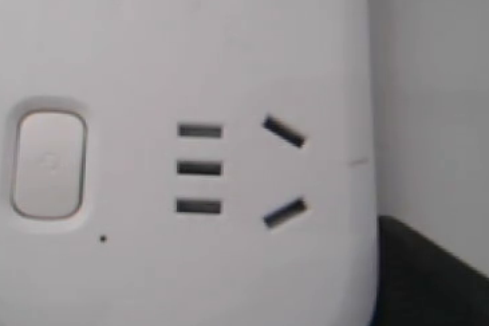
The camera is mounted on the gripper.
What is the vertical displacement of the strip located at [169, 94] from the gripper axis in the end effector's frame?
1.5 in up

